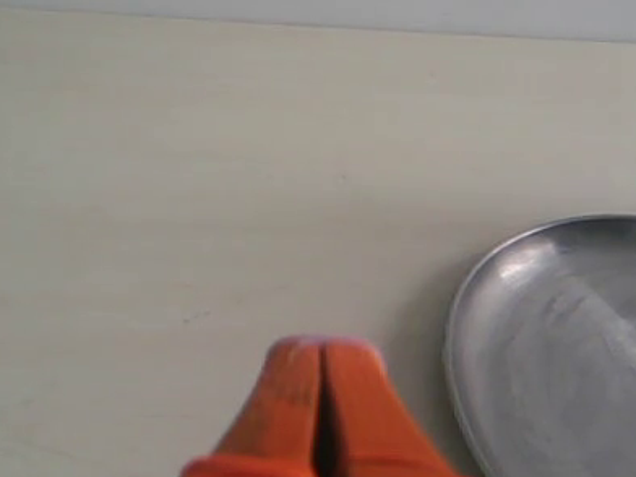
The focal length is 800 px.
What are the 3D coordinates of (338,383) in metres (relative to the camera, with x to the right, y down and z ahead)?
(0.003, 0.018, 0.103)

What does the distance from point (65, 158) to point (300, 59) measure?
0.685ft

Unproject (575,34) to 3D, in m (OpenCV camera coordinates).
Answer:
(0.220, -0.174, 0.677)

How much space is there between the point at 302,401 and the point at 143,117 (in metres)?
0.443

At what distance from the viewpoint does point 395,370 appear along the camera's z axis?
361 mm

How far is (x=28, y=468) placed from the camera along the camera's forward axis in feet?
1.020

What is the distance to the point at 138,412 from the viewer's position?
0.334m

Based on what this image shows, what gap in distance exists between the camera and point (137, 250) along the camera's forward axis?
412mm

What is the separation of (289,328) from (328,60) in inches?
11.39

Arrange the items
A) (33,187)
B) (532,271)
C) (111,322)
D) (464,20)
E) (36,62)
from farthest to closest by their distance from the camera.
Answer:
(464,20) → (36,62) → (33,187) → (532,271) → (111,322)

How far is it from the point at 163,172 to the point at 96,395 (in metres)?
0.165

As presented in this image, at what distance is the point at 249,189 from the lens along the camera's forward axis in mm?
464

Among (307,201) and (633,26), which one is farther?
(633,26)

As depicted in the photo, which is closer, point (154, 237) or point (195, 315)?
point (195, 315)

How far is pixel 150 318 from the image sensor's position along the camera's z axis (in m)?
0.376

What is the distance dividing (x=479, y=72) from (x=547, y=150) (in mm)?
114

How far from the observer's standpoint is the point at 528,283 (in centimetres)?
40.6

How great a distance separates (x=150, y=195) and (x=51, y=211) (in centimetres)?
5.3

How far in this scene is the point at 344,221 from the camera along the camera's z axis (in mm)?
446

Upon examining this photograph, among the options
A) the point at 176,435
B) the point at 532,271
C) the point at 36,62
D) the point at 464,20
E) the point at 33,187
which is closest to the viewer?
the point at 176,435

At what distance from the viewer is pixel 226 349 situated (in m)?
0.364

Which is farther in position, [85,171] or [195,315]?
[85,171]

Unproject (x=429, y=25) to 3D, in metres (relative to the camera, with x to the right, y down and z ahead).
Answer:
(0.094, -0.180, 0.664)
